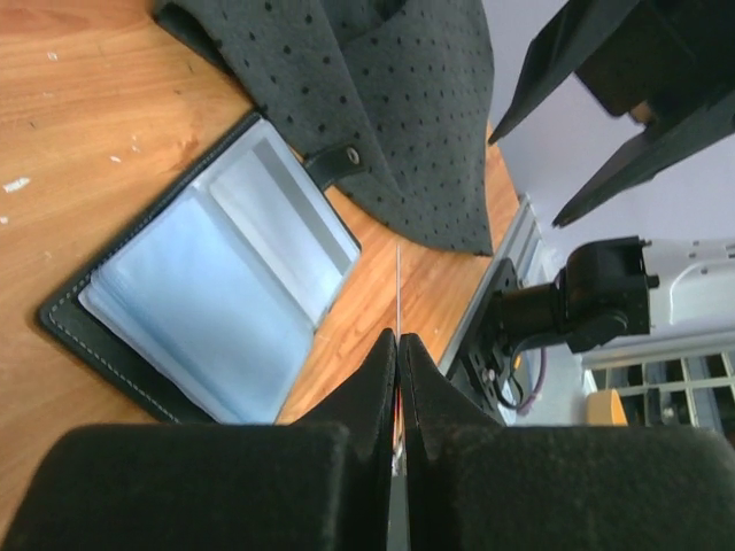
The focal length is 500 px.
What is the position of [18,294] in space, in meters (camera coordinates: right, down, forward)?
(-0.110, 0.006, 0.163)

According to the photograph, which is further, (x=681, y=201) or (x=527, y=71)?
(x=681, y=201)

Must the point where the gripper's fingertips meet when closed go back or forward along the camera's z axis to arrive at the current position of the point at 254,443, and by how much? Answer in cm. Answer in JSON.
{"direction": "back", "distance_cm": 11.4}

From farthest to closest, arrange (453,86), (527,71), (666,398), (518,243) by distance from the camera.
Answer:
(666,398) → (518,243) → (453,86) → (527,71)

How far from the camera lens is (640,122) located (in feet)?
0.805

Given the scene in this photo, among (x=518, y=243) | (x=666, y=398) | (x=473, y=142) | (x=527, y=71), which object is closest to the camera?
(x=527, y=71)

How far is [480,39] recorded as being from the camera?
493mm

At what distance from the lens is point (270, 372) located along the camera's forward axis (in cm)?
22.6

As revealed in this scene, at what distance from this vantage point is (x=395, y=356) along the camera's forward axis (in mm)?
123

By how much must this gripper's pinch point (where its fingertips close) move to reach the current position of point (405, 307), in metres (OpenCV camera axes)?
(0.018, 0.003, 0.213)

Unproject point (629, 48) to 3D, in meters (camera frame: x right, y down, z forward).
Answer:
(0.123, -0.107, 0.224)

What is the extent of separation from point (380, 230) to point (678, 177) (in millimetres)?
513

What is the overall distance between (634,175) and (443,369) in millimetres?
225

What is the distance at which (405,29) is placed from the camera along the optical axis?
35.1cm

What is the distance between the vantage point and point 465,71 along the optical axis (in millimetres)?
455

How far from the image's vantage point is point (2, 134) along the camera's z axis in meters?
0.171

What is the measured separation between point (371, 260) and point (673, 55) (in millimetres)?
204

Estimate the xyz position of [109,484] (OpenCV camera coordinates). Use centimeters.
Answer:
(-1.7, 1.4, 3.3)

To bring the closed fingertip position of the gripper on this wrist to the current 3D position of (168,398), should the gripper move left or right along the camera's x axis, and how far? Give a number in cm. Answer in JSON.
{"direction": "left", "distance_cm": 8.4}

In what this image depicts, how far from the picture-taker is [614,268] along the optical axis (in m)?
0.408

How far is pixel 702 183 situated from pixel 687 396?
4647 mm

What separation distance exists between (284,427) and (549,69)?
21.1 cm

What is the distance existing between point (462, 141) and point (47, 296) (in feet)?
1.123

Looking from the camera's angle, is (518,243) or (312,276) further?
(518,243)

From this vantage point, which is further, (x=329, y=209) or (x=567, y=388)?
(x=567, y=388)

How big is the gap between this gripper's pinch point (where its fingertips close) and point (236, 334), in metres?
0.094

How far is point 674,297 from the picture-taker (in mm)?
385
